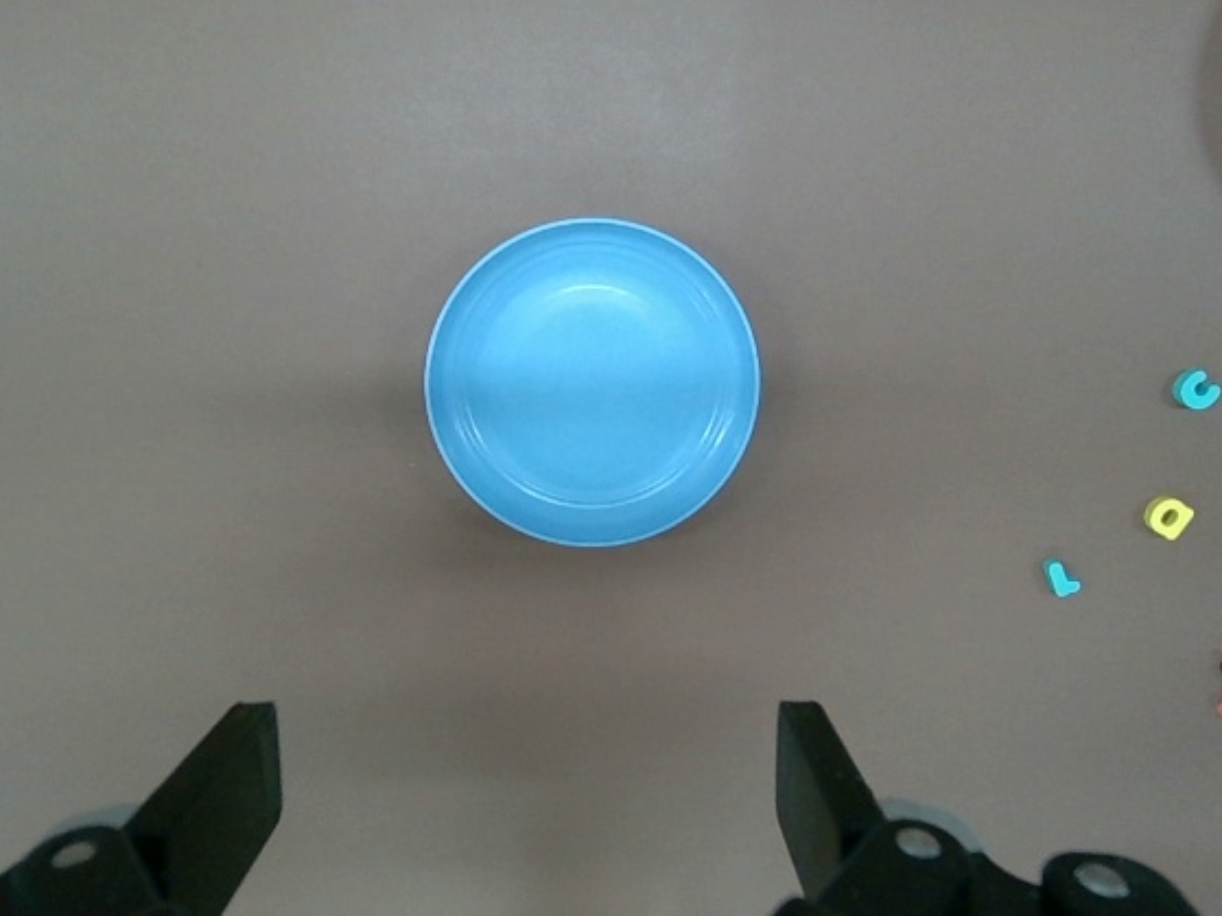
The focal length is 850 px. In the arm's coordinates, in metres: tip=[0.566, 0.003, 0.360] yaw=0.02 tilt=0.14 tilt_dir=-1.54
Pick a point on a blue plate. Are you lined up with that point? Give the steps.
Blue plate: at (593, 379)
Going straight down, the gripper lands at: (565, 365)
Offset right in the image ≈ 0.018 m
Offset up in the image ≈ -0.009 m
Image right, in the arm's axes = (cos(yaw), sin(yaw)) = (cos(0.02), sin(0.02)) = (1.000, 0.020)
Image up, in the arm's axes = (-sin(yaw), cos(yaw)) = (-0.020, 1.000)
Move = offset right * image right + offset up * image up = 0.018 * (1.000, 0.020) + (-0.009) * (-0.020, 1.000) = (0.018, -0.009) m
Goal = tip + move = (0.566, 0.003) + (0.018, -0.009) = (0.584, -0.006) m
Distance to move = sqrt(0.018^2 + (-0.009)^2) = 0.02012 m
Lined up (within 0.02 m)? 0.02012 >= 0.02, so no
